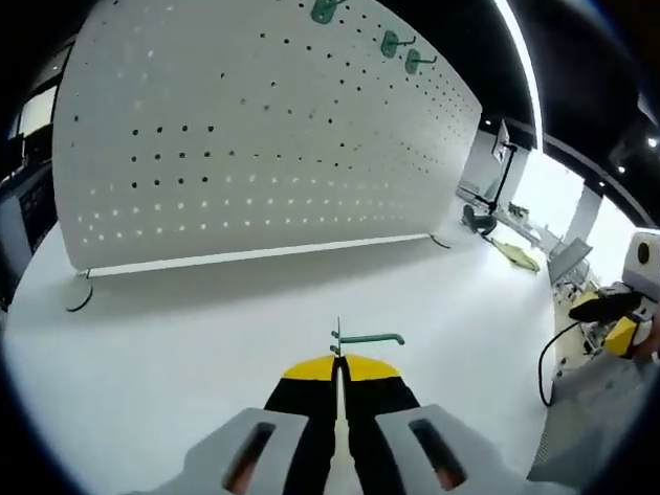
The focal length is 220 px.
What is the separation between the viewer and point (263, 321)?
19.2 cm

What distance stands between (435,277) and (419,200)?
0.159 m

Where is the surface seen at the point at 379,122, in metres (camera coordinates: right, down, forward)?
(0.066, -0.168, 0.259)

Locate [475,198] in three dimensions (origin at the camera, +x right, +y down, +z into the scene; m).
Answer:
(1.415, -0.491, 1.794)

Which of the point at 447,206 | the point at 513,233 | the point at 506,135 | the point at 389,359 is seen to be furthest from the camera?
the point at 506,135

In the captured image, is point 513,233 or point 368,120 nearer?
point 368,120

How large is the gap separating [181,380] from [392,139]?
36.7 centimetres

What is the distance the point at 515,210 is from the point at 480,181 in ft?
5.751

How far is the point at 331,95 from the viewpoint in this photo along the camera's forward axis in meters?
0.205

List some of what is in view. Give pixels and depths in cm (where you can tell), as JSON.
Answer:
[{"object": "white table", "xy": [183, 341], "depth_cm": 14.5}, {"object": "green hook", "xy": [364, 338]}, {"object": "pegboard", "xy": [246, 132], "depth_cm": 18.5}]

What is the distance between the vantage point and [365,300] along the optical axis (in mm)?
256

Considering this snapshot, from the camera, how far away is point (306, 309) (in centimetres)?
22.1

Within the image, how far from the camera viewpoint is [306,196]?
0.268m

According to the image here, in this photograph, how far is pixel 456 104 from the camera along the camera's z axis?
0.309 metres

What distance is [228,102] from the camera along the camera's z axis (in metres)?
0.157

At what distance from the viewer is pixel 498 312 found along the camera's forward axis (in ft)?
0.970

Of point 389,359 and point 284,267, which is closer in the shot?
point 389,359

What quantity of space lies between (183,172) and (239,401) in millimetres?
204
